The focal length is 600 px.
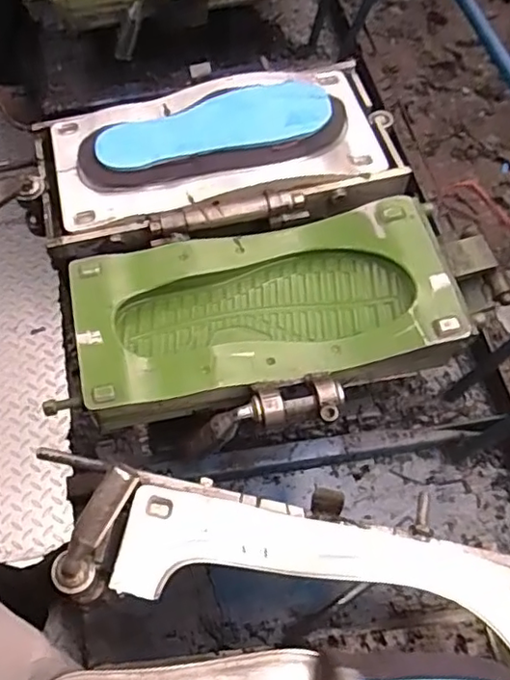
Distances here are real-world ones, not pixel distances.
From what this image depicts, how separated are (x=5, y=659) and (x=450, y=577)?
0.33 metres

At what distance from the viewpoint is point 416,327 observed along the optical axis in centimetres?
57.0

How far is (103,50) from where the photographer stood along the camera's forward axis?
1022 millimetres

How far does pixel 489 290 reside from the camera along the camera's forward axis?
613 mm

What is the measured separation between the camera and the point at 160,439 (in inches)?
26.76

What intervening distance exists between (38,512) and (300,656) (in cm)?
99.4

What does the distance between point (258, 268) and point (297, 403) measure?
0.580 feet

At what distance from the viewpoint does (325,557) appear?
1.561 ft

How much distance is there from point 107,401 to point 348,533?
0.755 feet

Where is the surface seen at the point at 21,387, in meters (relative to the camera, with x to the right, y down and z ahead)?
(-0.574, 0.118, 1.409)

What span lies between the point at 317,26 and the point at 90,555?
866mm

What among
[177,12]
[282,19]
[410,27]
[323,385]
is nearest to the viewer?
[323,385]

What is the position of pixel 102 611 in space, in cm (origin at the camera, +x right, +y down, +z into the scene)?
(-15.6, 27.9, 58.7)

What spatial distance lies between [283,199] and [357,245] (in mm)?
87

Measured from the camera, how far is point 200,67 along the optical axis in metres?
0.72

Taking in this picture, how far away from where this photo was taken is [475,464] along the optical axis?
27.02 inches

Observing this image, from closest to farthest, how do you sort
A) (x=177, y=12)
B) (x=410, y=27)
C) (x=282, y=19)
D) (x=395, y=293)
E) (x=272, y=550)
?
(x=272, y=550), (x=395, y=293), (x=177, y=12), (x=282, y=19), (x=410, y=27)

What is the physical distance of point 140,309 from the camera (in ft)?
2.01

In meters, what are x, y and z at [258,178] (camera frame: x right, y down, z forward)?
(0.000, -0.165, 0.640)

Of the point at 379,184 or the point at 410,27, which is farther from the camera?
the point at 410,27

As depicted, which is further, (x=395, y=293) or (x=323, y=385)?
(x=395, y=293)

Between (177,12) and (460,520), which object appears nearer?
(460,520)

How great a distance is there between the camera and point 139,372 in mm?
543
